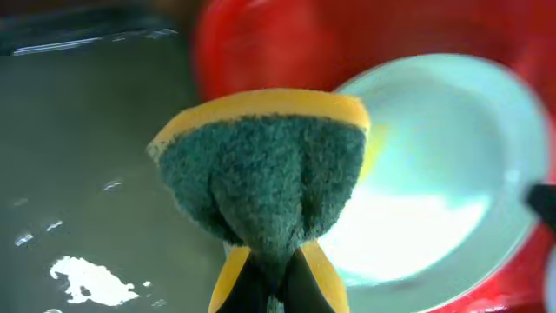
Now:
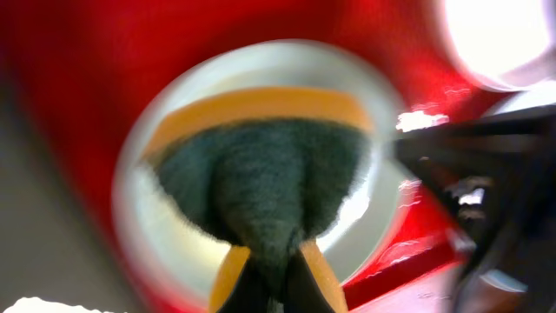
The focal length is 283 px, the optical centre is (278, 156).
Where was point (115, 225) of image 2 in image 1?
hidden
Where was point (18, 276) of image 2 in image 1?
[162, 252]
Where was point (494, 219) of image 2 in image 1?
out of view
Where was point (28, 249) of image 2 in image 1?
[176, 231]
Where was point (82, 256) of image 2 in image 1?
[215, 247]
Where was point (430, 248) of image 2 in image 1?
[518, 305]
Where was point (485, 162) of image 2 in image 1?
out of view
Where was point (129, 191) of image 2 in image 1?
hidden
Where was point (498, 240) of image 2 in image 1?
out of view
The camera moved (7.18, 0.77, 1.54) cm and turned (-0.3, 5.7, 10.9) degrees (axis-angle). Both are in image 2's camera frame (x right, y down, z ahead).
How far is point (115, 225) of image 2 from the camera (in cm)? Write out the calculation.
In image 1: hidden, so can't triangulate
Depth by eye ≈ 17.3 cm
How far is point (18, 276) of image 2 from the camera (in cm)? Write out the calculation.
In image 1: (162, 252)
Lens distortion: small
Without the rotation = (162, 252) rotated by (0.3, -5.7, -10.9) degrees = (150, 278)
Disparity in x = 150 − 18 = 132 px
Pixels from centre = 150 − 278 = -128 px
Depth = (focal length × move right − pixels from centre × move ahead) ÷ disparity = (283 × 7.18 − (-128) × 1.54) ÷ 132 = (2031.94 − (-197.12)) ÷ 132 = 2229.06 ÷ 132 = 16.9 cm
